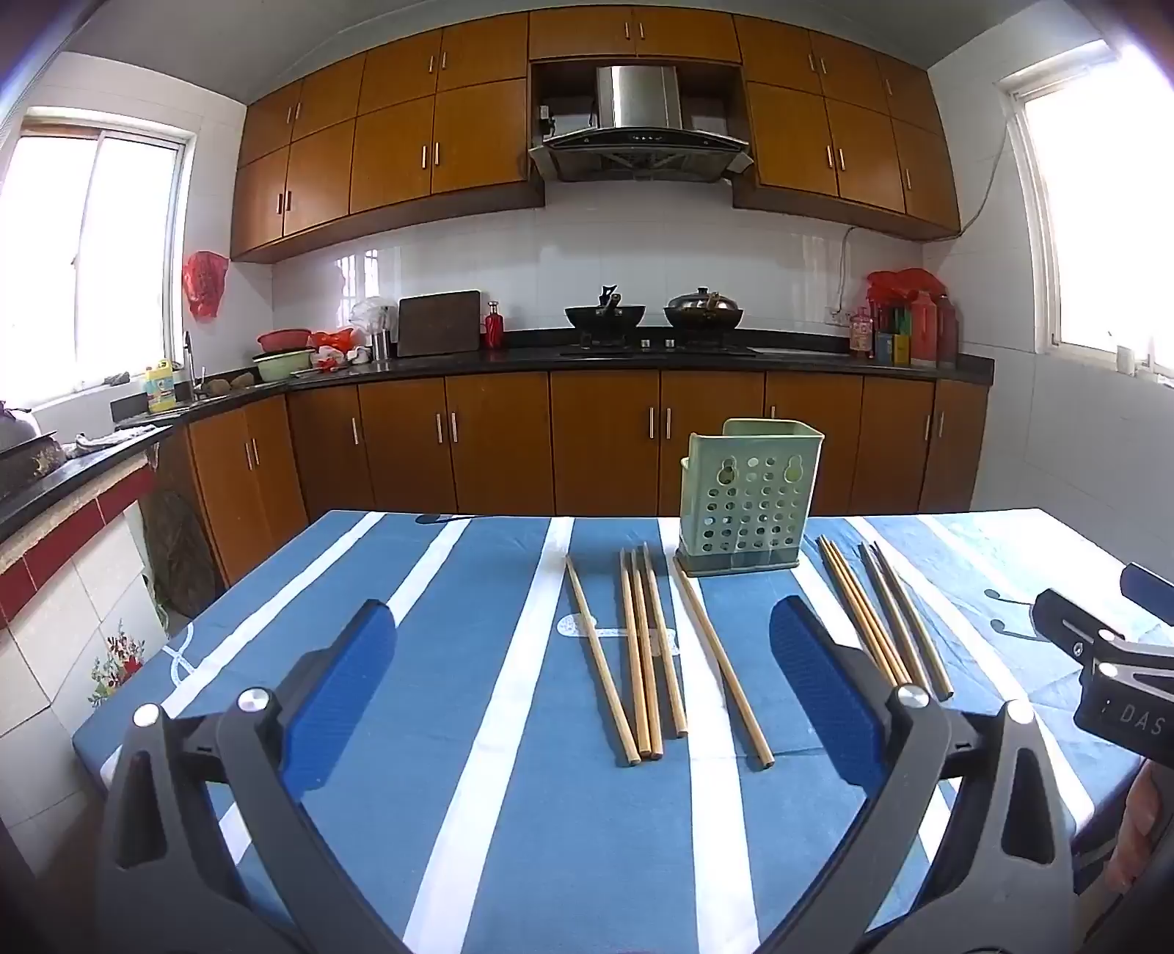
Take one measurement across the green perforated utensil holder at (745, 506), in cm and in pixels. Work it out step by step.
Physical size ≈ 15.6 cm
Opposite edges: (747, 572), (753, 418)
Size in pixels = √((753 - 747)² + (572 - 418)²) = 154 px
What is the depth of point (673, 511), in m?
1.640
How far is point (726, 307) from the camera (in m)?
1.578
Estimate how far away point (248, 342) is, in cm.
186.4
